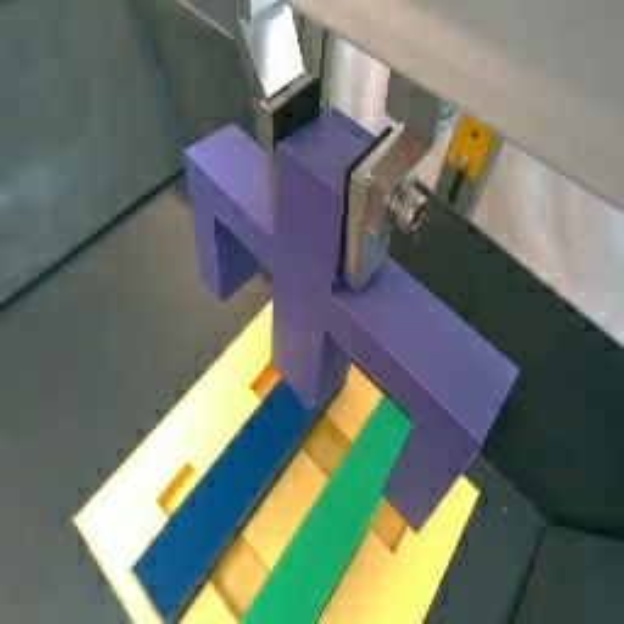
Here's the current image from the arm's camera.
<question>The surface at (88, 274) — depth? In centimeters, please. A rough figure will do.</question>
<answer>45 centimeters</answer>
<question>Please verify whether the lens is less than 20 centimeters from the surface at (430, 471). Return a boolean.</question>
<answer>True</answer>
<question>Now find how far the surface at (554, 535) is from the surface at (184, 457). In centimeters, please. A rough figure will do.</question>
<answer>34 centimeters</answer>
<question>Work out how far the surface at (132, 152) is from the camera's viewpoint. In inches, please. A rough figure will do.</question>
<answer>19 inches</answer>
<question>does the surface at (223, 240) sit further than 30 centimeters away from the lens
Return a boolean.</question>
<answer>False</answer>
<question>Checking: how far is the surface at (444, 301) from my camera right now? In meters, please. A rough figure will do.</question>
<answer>0.36 meters</answer>
